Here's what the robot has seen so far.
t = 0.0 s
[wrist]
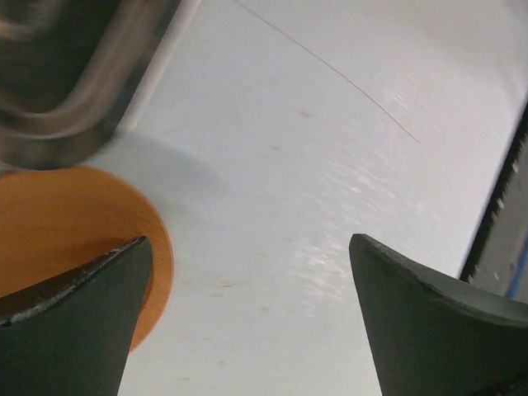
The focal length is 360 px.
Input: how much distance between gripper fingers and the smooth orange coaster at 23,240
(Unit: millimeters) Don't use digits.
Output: eighty-seven millimetres
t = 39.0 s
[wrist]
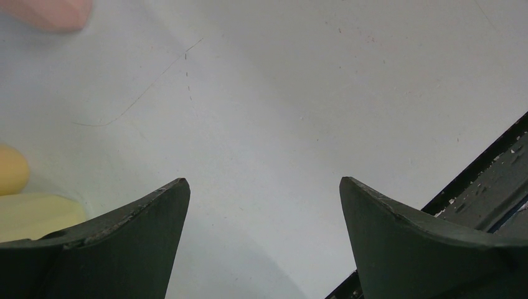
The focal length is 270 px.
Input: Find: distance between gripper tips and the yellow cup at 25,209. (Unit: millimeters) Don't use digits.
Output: two hundred two millimetres
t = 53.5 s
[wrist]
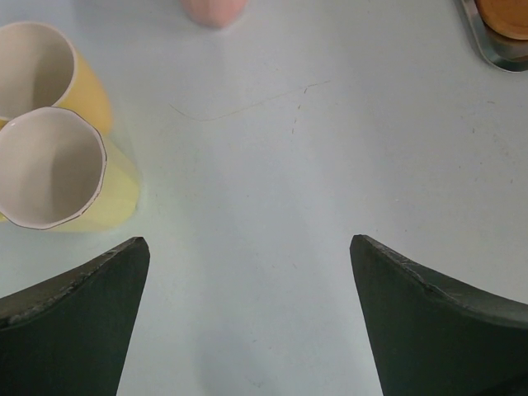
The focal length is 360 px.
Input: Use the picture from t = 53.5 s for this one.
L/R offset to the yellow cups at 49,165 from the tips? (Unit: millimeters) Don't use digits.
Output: left one hundred forty-three millimetres
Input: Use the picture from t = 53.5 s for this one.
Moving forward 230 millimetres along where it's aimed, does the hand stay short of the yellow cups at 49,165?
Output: nope
